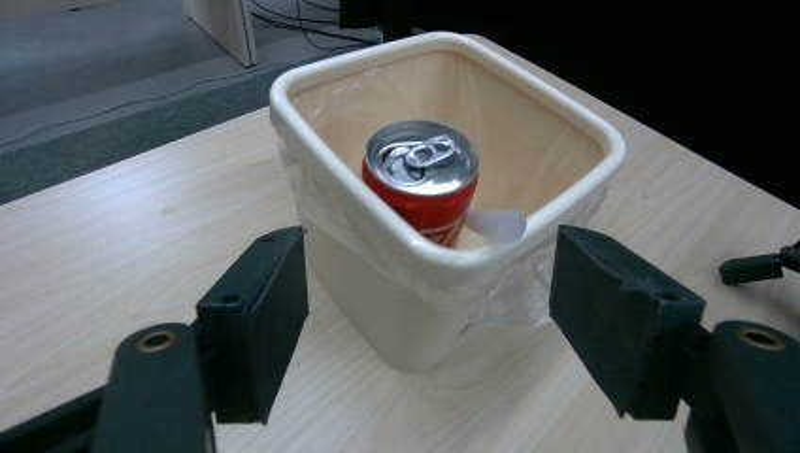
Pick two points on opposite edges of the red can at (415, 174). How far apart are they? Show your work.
True size ≈ 5.3 cm
Opposite edges: (365, 154), (470, 196)
Size in pixels = √((470 - 365)² + (196 - 154)²) = 113 px
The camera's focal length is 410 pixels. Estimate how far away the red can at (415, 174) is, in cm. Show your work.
Distance from the camera = focal length · true size / size in pixels = 410 · 5.3 / 113 = 19.2 cm
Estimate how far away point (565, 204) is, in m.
0.191
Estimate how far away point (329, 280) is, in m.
0.295
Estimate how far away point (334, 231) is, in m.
0.212
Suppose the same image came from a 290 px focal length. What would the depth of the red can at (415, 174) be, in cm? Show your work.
Distance from the camera = focal length · true size / size in pixels = 290 · 5.3 / 113 = 13.6 cm
